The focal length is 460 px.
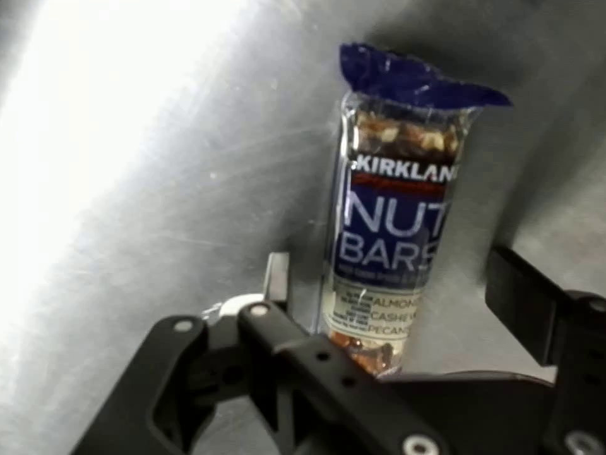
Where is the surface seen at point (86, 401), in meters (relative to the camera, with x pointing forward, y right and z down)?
(0.221, -0.103, 0.083)

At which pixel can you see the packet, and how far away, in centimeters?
[392,218], 13.4 centimeters

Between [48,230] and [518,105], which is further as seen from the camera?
[48,230]

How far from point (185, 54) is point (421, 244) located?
9.0 cm

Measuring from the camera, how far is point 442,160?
125 mm

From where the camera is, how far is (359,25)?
12.7 centimetres

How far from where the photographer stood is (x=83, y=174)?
0.16 meters

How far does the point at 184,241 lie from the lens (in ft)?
0.56

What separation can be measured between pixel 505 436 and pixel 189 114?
0.12m

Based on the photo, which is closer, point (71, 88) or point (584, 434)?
point (584, 434)

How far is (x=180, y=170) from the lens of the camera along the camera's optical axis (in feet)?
0.51

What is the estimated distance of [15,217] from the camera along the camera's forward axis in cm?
17.0

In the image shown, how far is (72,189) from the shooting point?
0.531 feet

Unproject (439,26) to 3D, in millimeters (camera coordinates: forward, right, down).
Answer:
(125, 37, -55)

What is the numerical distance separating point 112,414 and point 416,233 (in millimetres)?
91

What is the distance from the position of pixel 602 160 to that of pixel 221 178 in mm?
119

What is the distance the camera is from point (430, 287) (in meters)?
0.17

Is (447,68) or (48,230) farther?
(48,230)
